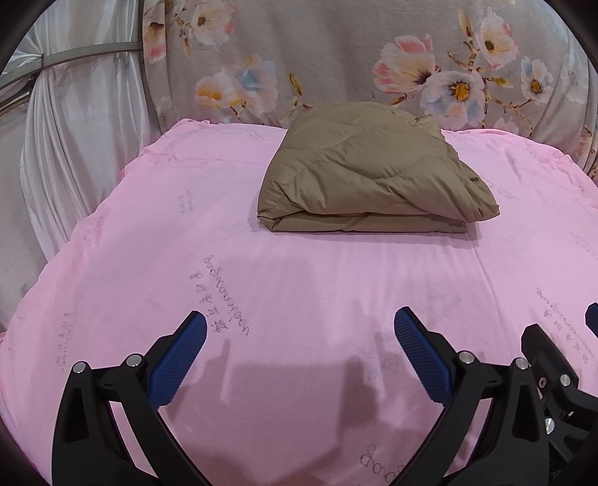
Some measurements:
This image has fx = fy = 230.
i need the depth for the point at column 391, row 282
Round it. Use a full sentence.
Relative to the camera, the point at column 391, row 282 sits at a depth of 7 in.

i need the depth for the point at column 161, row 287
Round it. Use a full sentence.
Relative to the camera, the point at column 161, row 287 sits at a depth of 8 in.

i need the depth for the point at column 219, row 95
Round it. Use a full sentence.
Relative to the camera, the point at column 219, row 95 sits at a depth of 23 in.

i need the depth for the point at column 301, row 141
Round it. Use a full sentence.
Relative to the camera, the point at column 301, row 141 sits at a depth of 11 in.

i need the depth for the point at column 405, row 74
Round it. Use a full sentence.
Relative to the camera, the point at column 405, row 74 sits at a depth of 17 in.

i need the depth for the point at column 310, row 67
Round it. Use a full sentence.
Relative to the camera, the point at column 310, row 67 sits at a depth of 19 in.

